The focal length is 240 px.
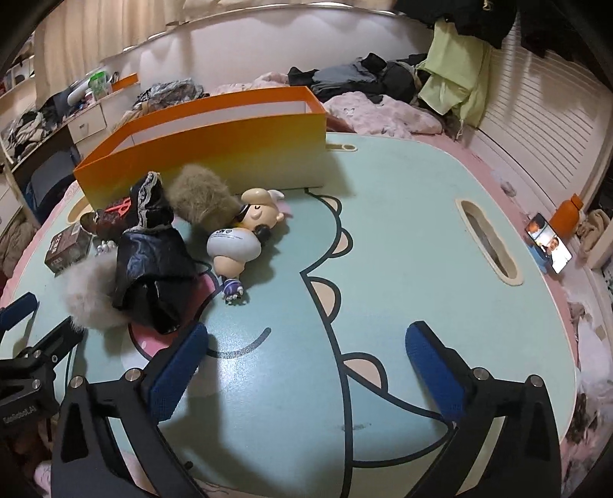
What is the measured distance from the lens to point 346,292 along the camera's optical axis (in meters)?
0.130

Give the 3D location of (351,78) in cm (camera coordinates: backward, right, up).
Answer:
(-82.2, 21.0, 80.3)

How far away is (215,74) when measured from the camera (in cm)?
101.3

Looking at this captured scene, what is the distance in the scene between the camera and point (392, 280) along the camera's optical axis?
5.31 inches

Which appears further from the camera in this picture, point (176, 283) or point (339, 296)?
point (339, 296)

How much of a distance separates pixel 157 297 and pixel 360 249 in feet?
0.403

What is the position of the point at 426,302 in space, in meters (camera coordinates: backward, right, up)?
(-0.124, 0.072, -0.027)

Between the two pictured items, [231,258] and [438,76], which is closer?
[231,258]

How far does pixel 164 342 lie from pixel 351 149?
260 mm

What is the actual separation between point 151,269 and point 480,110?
3.635 ft

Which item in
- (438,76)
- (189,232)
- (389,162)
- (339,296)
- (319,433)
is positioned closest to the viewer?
(319,433)

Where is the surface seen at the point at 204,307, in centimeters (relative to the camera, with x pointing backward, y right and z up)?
(-12.3, -5.6, -2.8)

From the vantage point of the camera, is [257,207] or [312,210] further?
[312,210]

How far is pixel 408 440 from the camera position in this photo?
0.076m

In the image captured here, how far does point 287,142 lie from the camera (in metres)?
0.157

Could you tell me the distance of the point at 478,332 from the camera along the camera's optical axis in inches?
4.27

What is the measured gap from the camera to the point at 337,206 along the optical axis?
180 mm

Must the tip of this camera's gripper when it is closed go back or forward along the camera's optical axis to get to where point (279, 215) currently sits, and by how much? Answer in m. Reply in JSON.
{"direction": "forward", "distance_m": 0.026}

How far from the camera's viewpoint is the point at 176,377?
0.071 meters

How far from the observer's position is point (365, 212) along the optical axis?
17.6cm

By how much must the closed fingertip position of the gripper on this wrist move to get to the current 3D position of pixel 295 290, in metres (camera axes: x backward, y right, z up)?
(-0.002, -0.006, 0.018)

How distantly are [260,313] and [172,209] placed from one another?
79 mm

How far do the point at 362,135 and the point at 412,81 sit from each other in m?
0.944

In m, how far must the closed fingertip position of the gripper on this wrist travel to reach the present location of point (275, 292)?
0.024

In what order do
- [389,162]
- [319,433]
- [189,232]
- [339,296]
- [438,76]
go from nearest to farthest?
[319,433] → [339,296] → [189,232] → [389,162] → [438,76]

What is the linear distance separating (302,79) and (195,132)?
101.2 centimetres

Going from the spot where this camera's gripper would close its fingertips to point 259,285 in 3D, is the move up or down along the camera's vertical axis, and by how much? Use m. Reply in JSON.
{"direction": "up", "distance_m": 0.020}
